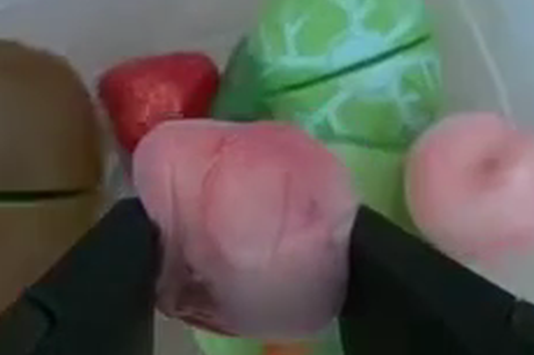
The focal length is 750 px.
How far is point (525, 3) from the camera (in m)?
0.17
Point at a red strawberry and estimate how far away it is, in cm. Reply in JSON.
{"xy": [161, 87], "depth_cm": 17.2}
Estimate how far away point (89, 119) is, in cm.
16.6
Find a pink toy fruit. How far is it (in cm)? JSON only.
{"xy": [486, 168], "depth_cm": 15.8}
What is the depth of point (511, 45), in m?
0.17
